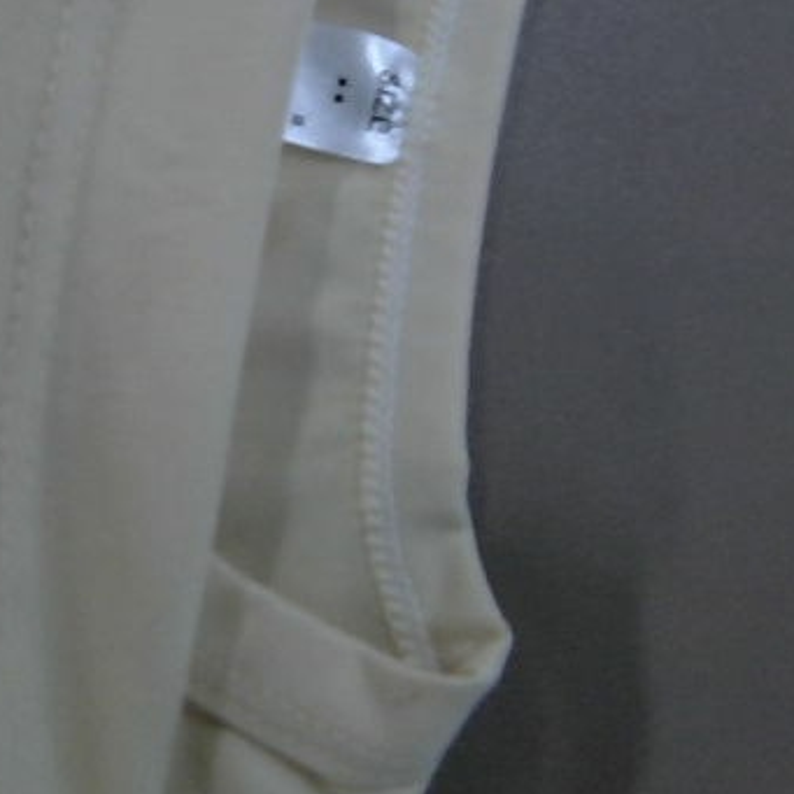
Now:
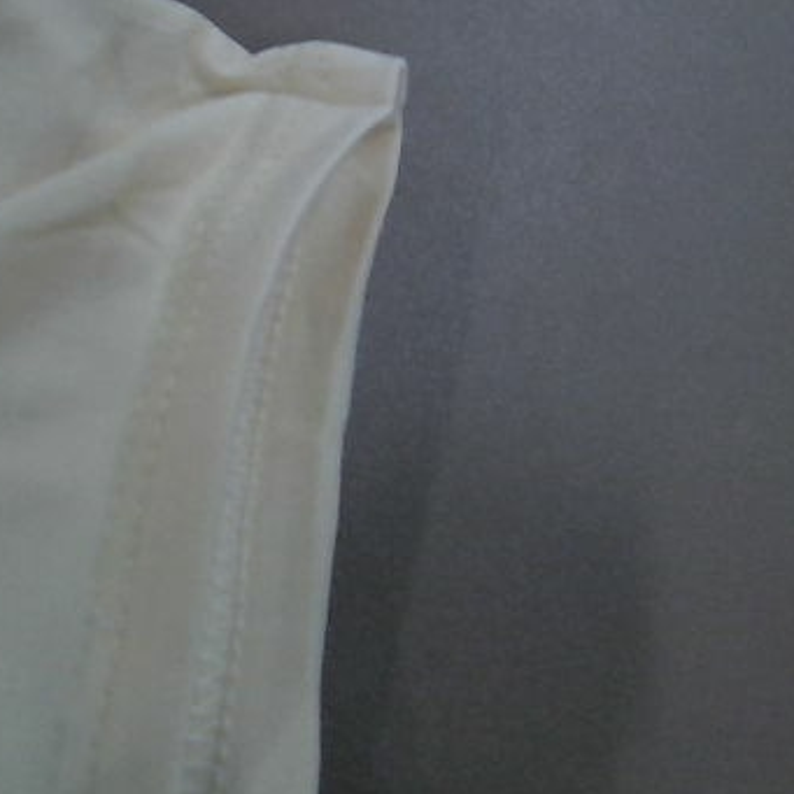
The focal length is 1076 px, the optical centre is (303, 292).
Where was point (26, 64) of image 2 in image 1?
out of view
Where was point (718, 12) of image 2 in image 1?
out of view
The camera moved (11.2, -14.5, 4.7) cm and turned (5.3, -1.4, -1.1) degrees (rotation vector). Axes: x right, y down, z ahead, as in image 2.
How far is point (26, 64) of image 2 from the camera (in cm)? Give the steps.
Match in image 1: out of view, so can't triangulate
Depth by eye ≈ 18.1 cm
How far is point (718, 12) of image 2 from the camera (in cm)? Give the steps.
Match in image 1: out of view, so can't triangulate
Depth by eye ≈ 21.5 cm
